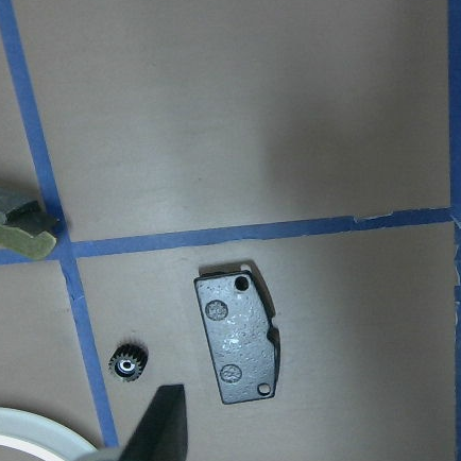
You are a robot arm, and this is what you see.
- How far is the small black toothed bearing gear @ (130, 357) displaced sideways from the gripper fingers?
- 11.7 cm left
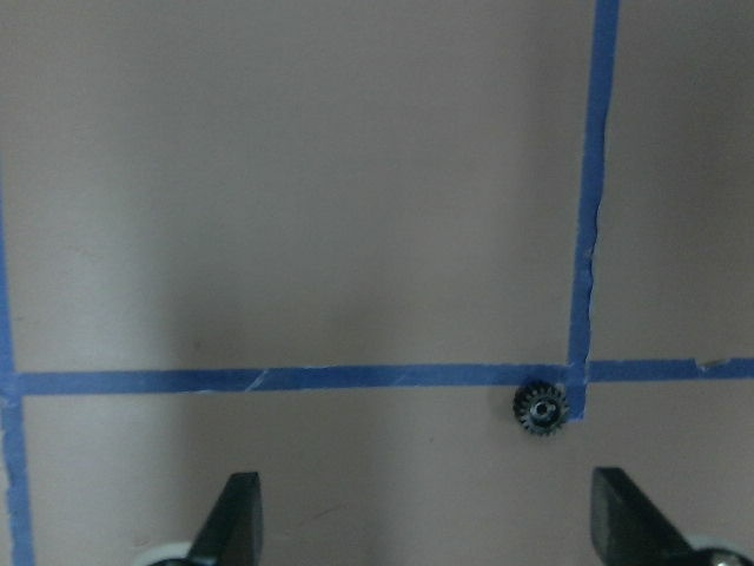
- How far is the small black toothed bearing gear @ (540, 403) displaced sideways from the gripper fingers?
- 5.7 cm right
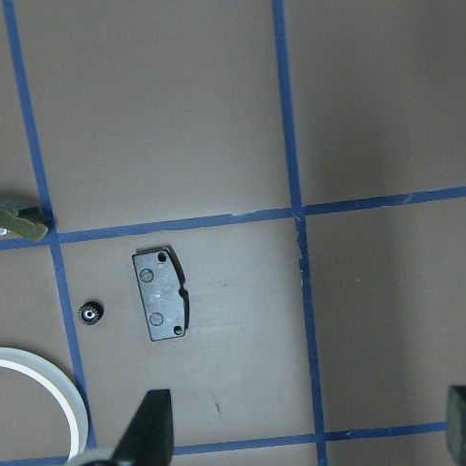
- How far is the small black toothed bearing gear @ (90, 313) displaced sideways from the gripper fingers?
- 19.4 cm left
